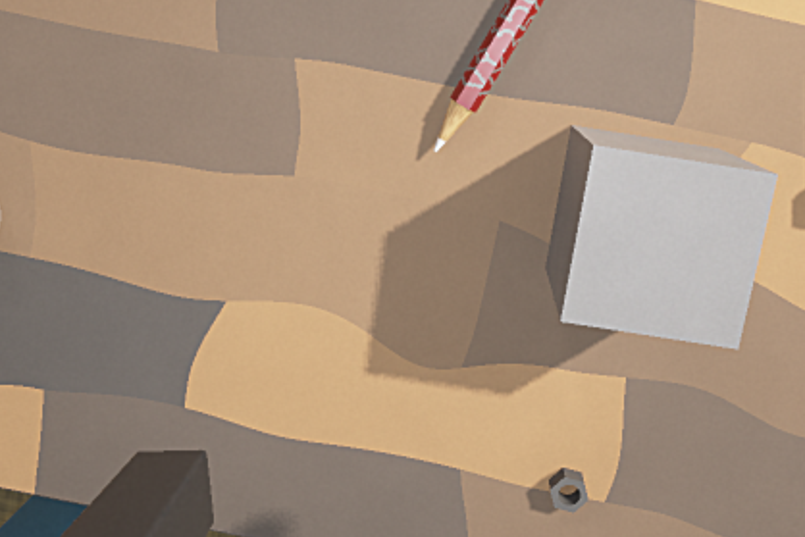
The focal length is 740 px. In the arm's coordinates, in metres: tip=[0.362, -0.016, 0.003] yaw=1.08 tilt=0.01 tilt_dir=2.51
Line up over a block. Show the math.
Block: pixel (657, 237)
Spot straight below the gripper: (580, 289)
Offset right in the picture ≈ 0.017 m
Offset up in the picture ≈ 0.011 m
Picture right, in the arm's axes = (cos(yaw), sin(yaw)) = (cos(1.08), sin(1.08)) = (0.471, 0.882)
Picture up, in the arm's axes = (-sin(yaw), cos(yaw)) = (-0.882, 0.471)
Move = offset right · picture right + offset up · picture up = 0.017 · (0.471, 0.882) + 0.011 · (-0.882, 0.471) = (-0.002, 0.020) m
New position = tip + move = (0.362, -0.016) + (-0.002, 0.020) = (0.360, 0.004) m
Length of the move = √((-0.002)² + 0.020²) = 0.02010 m
Lined up before the move (within 0.02 m)? 0.02010 ≥ 0.02, so no
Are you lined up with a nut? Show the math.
Nut: pixel (571, 499)
Spot straight below the gripper: (580, 289)
Offset right in the picture ≈ 0.001 m
Offset up in the picture ≈ -0.074 m
Picture right, in the arm's axes = (cos(yaw), sin(yaw)) = (cos(1.08), sin(1.08)) = (0.471, 0.882)
Picture up, in the arm's axes = (-sin(yaw), cos(yaw)) = (-0.882, 0.471)
Move = offset right · picture right + offset up · picture up = 0.001 · (0.471, 0.882) + (-0.074) · (-0.882, 0.471) = (0.066, -0.034) m
New position = tip + move = (0.362, -0.016) + (0.066, -0.034) = (0.428, -0.050) m
Length of the move = √(0.066² + (-0.034)²) = 0.074 m
Lined up (within 0.02 m)? 0.074 ≥ 0.02, so no
